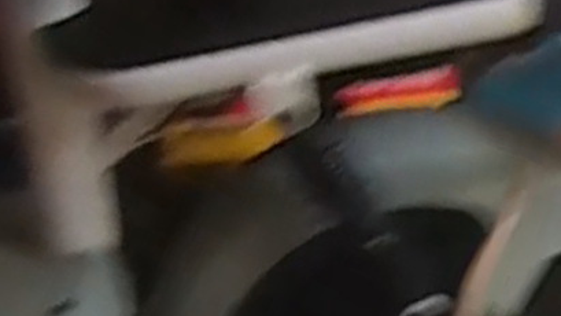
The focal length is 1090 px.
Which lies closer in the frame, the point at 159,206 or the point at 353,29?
the point at 353,29

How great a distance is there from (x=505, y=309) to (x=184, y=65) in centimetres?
34.4

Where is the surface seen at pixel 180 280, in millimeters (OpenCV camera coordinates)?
(-88, 108, 959)

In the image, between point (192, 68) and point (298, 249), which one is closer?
point (192, 68)

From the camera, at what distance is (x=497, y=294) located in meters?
0.902

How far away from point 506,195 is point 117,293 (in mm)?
335

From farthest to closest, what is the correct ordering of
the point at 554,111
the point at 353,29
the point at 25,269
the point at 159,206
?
the point at 554,111, the point at 159,206, the point at 25,269, the point at 353,29

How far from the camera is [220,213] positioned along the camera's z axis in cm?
92.8

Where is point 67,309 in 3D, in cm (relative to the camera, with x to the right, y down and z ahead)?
(-16.6, 11.9, 84.9)

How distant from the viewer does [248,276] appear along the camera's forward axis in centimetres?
90.8

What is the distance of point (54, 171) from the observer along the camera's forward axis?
872 mm

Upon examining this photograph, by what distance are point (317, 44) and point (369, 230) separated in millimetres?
157

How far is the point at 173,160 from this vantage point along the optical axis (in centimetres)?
108.6

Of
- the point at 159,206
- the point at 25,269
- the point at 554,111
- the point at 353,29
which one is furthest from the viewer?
the point at 554,111

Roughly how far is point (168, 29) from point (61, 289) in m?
0.220

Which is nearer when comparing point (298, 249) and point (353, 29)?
point (353, 29)

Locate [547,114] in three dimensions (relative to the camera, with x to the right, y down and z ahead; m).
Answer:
(0.308, -0.050, 1.266)

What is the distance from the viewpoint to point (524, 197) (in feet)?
3.023

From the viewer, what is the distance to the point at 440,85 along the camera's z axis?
3.829 feet

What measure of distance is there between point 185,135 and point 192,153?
2.2cm

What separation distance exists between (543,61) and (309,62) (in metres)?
0.554

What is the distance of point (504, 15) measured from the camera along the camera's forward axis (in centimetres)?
75.7

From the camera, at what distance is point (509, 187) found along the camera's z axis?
919mm
